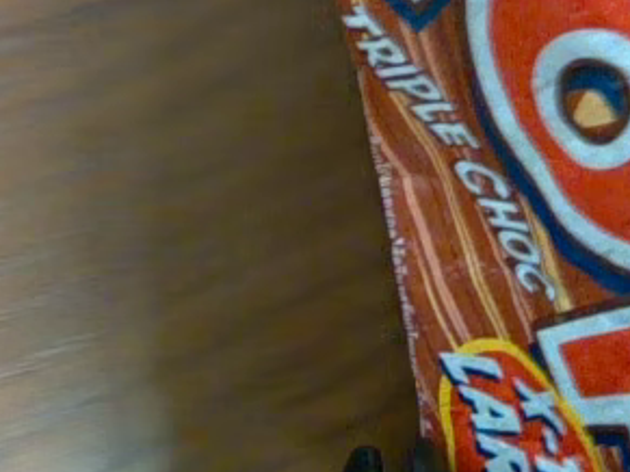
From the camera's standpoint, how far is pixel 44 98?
0.310 feet

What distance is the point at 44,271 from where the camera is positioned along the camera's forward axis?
0.097 meters

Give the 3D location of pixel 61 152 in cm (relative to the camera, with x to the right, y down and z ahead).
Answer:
(-3.3, -1.1, 9.5)

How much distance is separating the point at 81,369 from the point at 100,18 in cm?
4.7

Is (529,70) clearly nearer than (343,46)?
Yes

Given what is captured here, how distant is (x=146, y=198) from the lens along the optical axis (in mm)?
95

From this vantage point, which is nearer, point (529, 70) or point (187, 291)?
point (529, 70)

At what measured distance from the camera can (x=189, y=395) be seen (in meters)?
0.098

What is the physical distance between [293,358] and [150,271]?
22mm

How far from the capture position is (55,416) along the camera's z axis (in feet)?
0.326

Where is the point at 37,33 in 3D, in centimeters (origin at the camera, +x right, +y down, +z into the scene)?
(-3.5, -2.6, 9.4)

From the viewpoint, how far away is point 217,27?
0.302ft

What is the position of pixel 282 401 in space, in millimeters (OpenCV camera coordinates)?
(-4, 23, 97)

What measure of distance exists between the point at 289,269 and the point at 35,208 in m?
0.034

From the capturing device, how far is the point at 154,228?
0.096 metres

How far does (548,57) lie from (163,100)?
0.051m

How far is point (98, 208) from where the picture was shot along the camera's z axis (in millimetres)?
96

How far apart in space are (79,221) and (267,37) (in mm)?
35

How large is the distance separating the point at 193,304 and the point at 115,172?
0.066 feet

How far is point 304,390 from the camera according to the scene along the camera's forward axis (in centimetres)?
9.7
